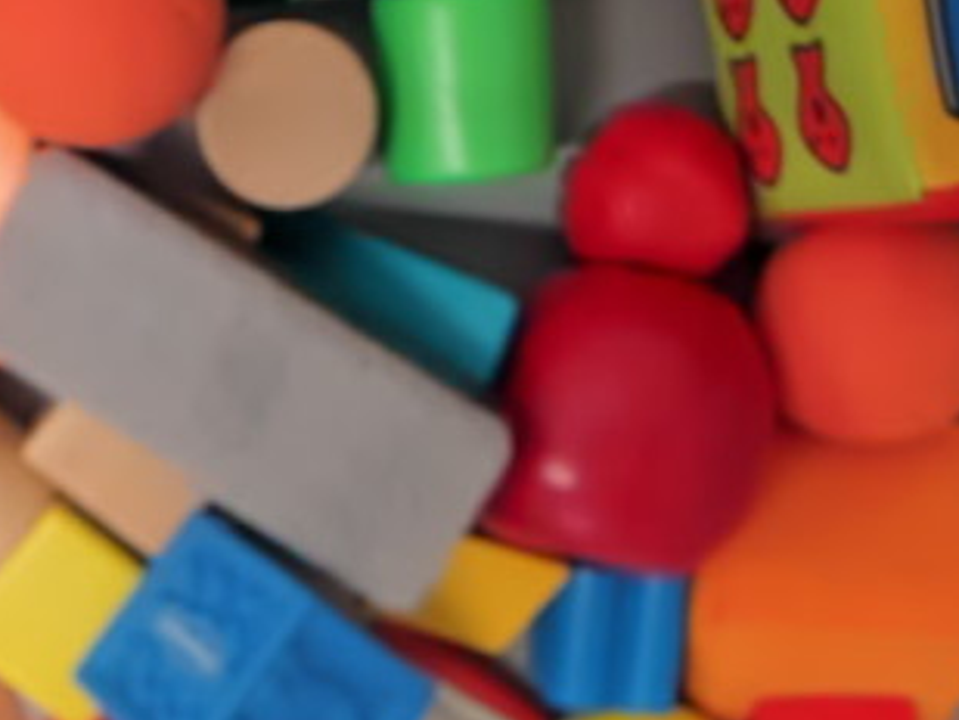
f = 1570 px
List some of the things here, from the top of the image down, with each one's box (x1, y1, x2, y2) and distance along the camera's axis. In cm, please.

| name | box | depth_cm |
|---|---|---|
| red plastic apple | [562, 102, 751, 276] | 37.3 |
| blue textured cube | [264, 214, 521, 391] | 36.7 |
| red plastic apple | [484, 267, 776, 574] | 35.9 |
| blue textured cube | [531, 565, 689, 714] | 41.1 |

